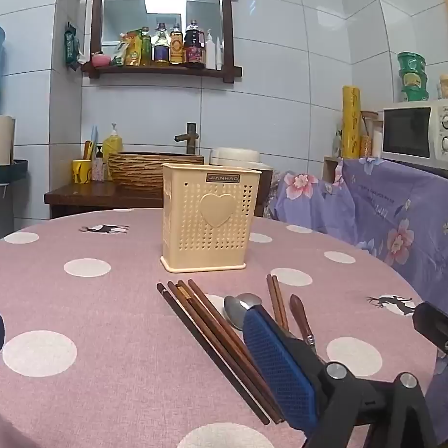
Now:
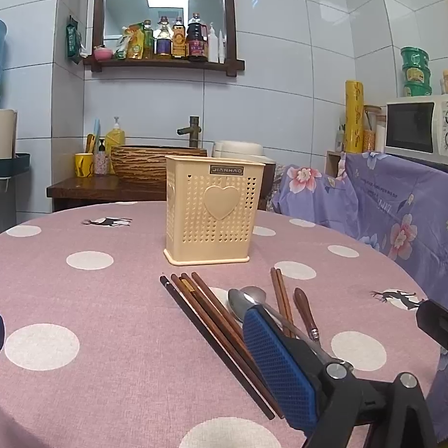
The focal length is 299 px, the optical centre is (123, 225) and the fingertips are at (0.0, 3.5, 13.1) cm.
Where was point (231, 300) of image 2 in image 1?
[227, 307]
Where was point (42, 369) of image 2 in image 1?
[39, 375]
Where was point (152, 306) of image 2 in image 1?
[148, 313]
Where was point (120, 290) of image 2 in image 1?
[116, 298]
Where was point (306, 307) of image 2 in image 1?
[302, 314]
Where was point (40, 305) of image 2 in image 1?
[37, 312]
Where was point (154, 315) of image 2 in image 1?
[150, 322]
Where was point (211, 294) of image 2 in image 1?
[207, 301]
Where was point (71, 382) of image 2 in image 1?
[68, 388]
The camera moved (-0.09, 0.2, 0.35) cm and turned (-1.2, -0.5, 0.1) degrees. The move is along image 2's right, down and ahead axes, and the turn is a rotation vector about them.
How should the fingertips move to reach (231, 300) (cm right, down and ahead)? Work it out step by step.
Match in image 1: (227, 307)
Lens distortion: too large to triangulate
Depth by eye ≈ 30.4 cm
Right of the camera ≈ 11.8 cm
Down from the camera ≈ 8.2 cm
Offset = (right, down, depth) − fingertips = (11.8, 8.2, 30.4) − (0.0, 3.5, 13.1) = (11.8, 4.7, 17.3) cm
Between the fingers? no
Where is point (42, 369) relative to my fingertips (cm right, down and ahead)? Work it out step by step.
Match in image 1: (39, 375)
Lens distortion: too large to triangulate
Depth by eye ≈ 22.0 cm
Right of the camera ≈ -6.7 cm
Down from the camera ≈ 11.9 cm
Offset = (right, down, depth) − fingertips = (-6.7, 11.9, 22.0) − (0.0, 3.5, 13.1) = (-6.7, 8.4, 8.9) cm
Between the fingers? no
